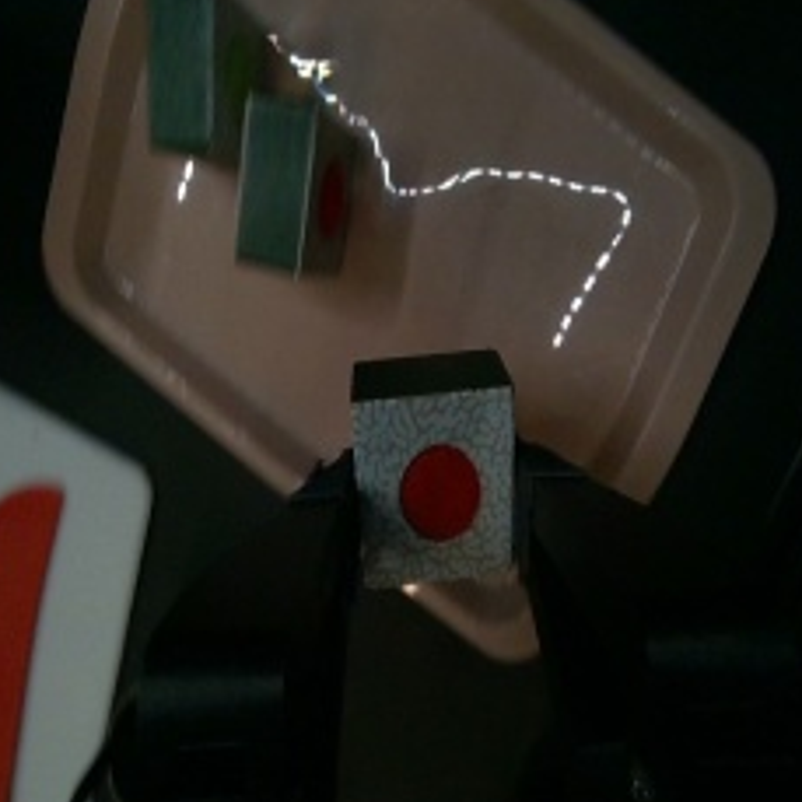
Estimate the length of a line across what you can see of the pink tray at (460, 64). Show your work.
Real size ≈ 24.0 cm
Edge pixels: (50, 214), (768, 235)
Size in the image = √((768 − 50)² + (235 − 214)²) = 718 px
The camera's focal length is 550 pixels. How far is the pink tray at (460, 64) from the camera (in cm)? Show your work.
Distance from the camera = focal length × real size ÷ size in the image = 550 × 24.0 ÷ 718 = 18.4 cm
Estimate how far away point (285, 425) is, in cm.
20.0
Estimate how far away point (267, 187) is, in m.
0.15
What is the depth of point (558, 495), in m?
0.11
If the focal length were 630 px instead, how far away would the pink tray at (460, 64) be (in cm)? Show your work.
Distance from the camera = focal length × real size ÷ size in the image = 630 × 24.0 ÷ 718 = 21.1 cm
